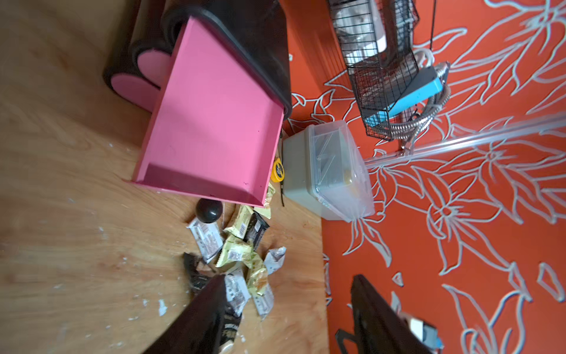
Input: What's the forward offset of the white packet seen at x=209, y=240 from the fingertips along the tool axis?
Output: 17.6 cm
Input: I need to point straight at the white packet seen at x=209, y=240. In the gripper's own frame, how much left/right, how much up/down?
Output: left: 12.4 cm, then down: 14.9 cm
